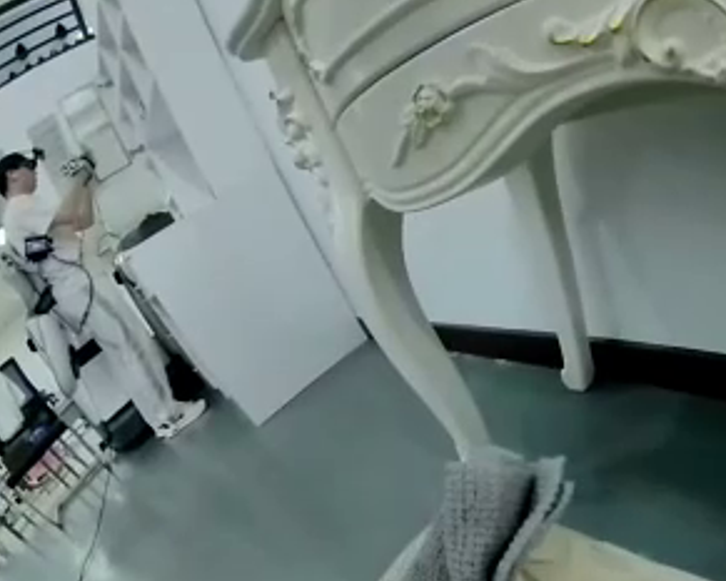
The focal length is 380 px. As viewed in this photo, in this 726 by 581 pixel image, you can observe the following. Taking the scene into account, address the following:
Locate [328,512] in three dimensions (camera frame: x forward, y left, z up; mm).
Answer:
(834, 113, -523)

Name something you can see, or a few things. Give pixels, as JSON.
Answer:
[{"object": "small grey cloth", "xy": [490, 517]}]

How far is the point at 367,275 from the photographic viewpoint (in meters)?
0.436

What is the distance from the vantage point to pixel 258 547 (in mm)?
856

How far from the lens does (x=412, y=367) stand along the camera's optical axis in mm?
475

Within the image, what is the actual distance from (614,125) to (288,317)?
1.234 m

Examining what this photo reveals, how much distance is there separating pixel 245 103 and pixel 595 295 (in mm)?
1352

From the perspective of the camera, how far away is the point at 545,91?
189 mm

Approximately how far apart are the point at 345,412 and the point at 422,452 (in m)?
0.402

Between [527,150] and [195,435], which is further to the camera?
[195,435]

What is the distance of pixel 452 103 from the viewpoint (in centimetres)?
23.2

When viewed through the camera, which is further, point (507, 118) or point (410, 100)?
point (410, 100)

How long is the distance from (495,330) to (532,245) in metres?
0.371

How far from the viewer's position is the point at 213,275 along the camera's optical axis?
1387 mm

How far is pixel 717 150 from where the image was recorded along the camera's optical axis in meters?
0.389

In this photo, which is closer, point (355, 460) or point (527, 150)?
point (527, 150)

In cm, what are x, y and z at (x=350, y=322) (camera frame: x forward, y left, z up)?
(159.7, 5.3, -13.0)

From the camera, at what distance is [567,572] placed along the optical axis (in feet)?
0.269
